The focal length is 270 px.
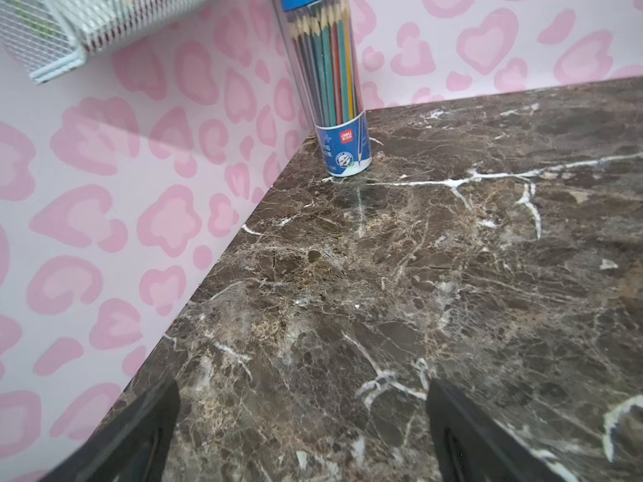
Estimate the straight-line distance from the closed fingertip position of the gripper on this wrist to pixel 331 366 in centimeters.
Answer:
13.9

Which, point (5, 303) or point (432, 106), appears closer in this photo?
point (5, 303)

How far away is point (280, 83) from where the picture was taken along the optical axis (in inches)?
19.25

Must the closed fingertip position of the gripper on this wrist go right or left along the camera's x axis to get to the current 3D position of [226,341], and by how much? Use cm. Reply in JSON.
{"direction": "left", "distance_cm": 8.9}

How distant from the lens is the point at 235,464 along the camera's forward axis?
195 millimetres

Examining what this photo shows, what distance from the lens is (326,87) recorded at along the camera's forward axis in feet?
1.017

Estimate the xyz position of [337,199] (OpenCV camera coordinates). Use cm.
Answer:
(2.0, -5.3, 36.7)

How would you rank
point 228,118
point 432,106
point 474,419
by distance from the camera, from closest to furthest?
point 474,419 < point 228,118 < point 432,106

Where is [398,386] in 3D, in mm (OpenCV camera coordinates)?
(55, 100, 203)

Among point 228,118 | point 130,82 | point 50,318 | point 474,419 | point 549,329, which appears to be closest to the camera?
point 474,419

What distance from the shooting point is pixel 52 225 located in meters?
0.241

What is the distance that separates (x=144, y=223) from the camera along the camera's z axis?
0.316 m

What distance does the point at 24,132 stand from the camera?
219mm

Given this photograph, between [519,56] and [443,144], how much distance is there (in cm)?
16.3

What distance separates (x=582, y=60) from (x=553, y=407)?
42.5cm

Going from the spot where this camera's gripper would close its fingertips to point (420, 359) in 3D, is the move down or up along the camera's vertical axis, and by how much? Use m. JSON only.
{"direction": "down", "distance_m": 0.034}

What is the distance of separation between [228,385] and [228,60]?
40.7 cm

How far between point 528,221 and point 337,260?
7.13 inches

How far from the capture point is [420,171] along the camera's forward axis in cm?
35.6

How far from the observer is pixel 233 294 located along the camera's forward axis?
30.6cm

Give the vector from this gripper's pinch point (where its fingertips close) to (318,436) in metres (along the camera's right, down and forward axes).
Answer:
(0.004, 0.082, 0.100)

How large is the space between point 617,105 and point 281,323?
0.446m

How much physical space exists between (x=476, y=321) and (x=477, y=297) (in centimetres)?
2.0

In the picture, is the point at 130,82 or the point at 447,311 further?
the point at 130,82

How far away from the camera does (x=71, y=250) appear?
25.7cm

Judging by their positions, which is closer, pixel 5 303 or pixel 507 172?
pixel 5 303

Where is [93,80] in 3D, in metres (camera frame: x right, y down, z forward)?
(-0.232, -0.153, 0.255)
